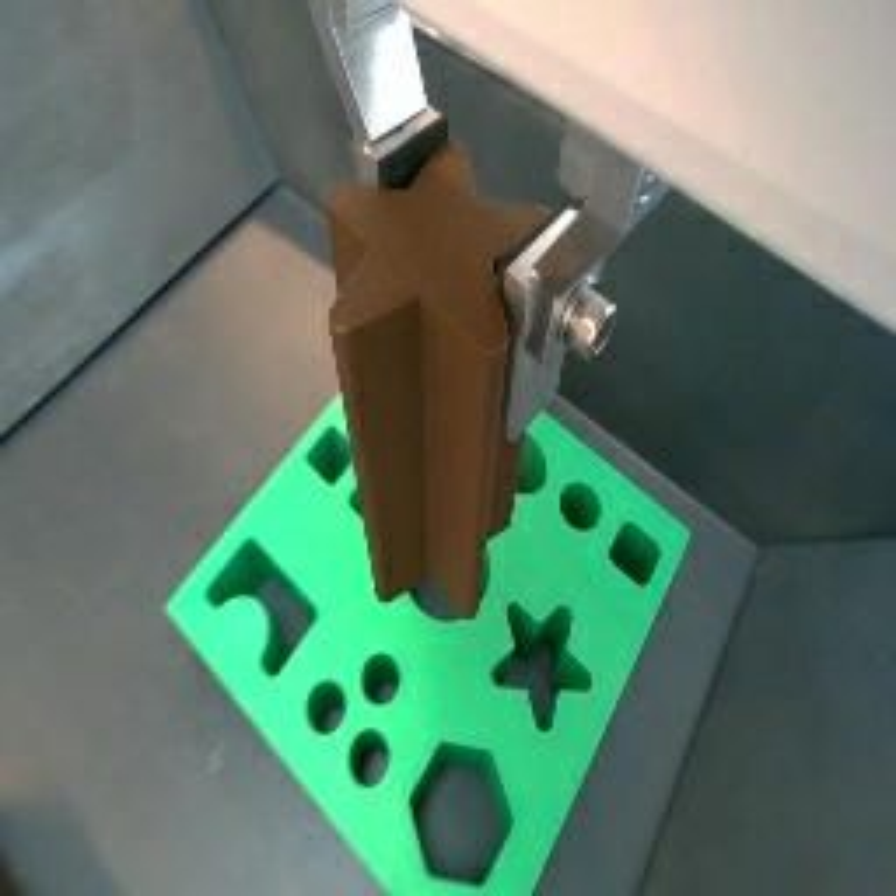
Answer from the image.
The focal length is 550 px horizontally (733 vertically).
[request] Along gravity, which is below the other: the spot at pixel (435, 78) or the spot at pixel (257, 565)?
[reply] the spot at pixel (257, 565)
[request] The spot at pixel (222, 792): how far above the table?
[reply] approx. 0.0 cm
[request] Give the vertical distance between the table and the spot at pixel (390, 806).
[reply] approx. 5.0 cm
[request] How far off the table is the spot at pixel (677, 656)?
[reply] approx. 0.0 cm
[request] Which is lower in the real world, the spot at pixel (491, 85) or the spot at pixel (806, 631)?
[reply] the spot at pixel (806, 631)
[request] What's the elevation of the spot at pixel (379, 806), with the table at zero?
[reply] approx. 5.0 cm
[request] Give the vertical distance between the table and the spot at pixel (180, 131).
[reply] approx. 5.4 cm
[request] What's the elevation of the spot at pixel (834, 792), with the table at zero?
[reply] approx. 6.3 cm
